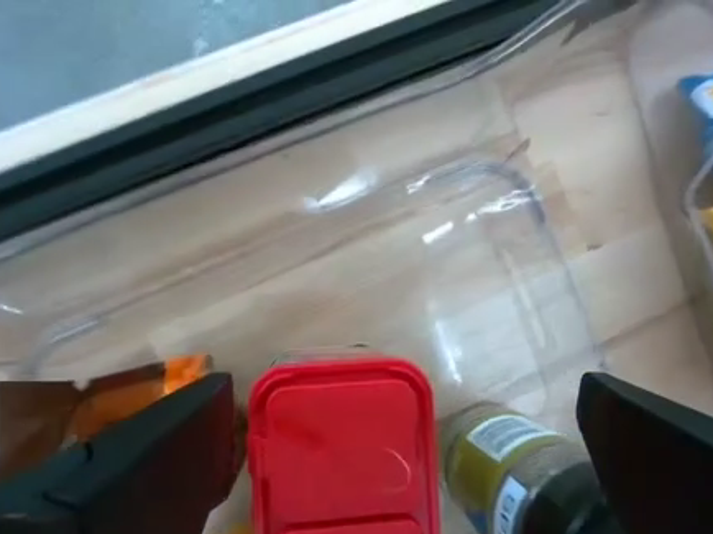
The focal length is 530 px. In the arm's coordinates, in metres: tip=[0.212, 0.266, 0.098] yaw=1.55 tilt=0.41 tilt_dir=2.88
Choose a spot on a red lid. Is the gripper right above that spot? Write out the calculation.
Red lid: pixel (344, 434)
Where the gripper would land: (391, 381)
Error right in the image ≈ -0.012 m
Error up in the image ≈ -0.013 m
Image right, in the arm's axes = (cos(yaw), sin(yaw)) = (cos(1.55), sin(1.55)) = (0.021, 1.000)
Image up, in the arm's axes = (-sin(yaw), cos(yaw)) = (-1.000, 0.021)
Move = error right × image right + error up × image up = -0.012 × (0.021, 1.000) + (-0.013) × (-1.000, 0.021) = (0.013, -0.012) m
Goal = tip + move = (0.212, 0.266) + (0.013, -0.012) = (0.225, 0.254) m
Distance to move = √(0.013² + (-0.012)²) = 0.018 m
Lined up (within 0.02 m)? 0.018 < 0.02, so yes
